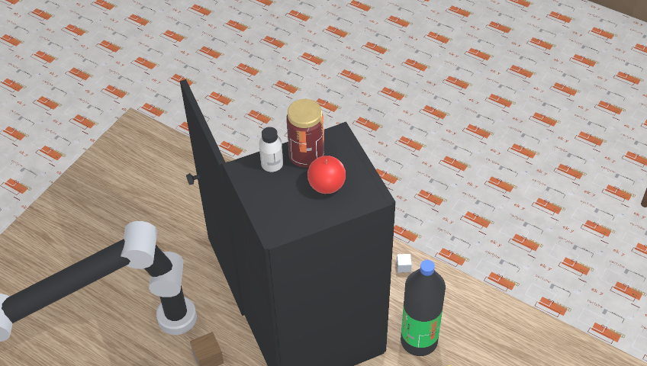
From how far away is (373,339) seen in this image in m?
2.28

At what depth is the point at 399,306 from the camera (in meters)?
2.43

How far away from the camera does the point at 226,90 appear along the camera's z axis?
408.3 centimetres

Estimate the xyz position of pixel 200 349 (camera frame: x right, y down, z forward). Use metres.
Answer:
(-0.282, 0.381, 2.304)

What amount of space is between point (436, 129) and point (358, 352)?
1779 mm

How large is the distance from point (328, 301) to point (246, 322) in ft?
1.32

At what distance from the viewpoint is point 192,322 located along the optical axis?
7.844ft

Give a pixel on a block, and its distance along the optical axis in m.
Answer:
(403,262), 2.473 m

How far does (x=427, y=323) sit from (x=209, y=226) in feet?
1.95

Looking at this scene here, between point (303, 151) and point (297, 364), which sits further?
point (297, 364)

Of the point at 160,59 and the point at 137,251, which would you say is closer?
the point at 137,251

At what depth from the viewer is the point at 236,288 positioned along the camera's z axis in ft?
7.69

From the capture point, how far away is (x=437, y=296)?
2.17m

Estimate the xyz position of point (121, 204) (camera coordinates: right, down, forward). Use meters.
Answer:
(-0.529, 0.057, 2.643)

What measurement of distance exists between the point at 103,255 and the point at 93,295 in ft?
1.17

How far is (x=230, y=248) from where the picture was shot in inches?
87.66

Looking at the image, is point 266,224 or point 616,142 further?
point 616,142

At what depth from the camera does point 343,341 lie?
2.23 meters
